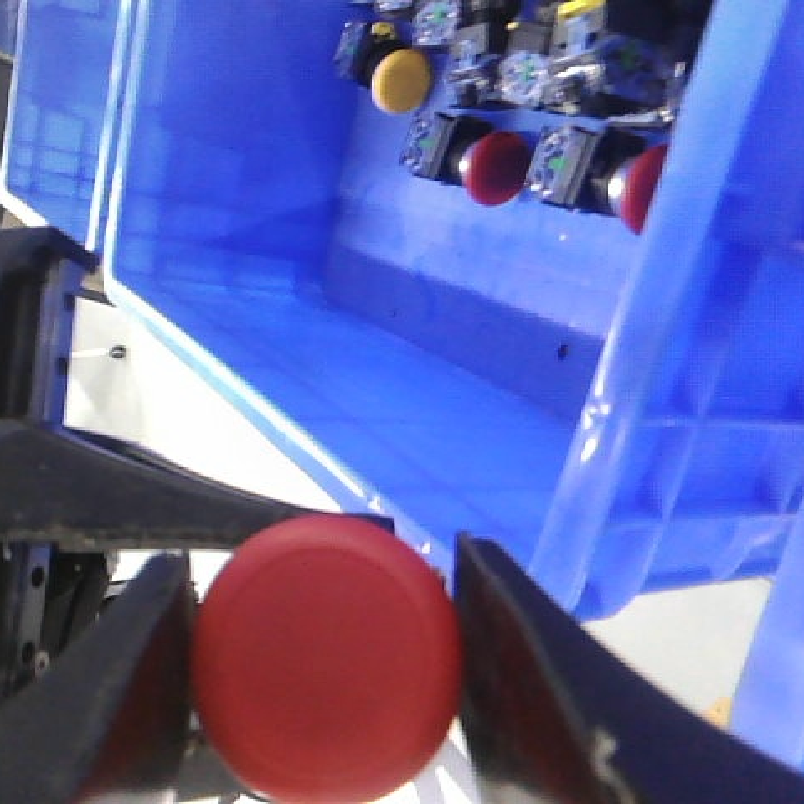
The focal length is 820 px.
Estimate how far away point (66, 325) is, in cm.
18.2
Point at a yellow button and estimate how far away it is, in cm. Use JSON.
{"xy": [401, 82], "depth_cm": 48.5}
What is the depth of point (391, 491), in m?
0.269
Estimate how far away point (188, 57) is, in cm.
52.9
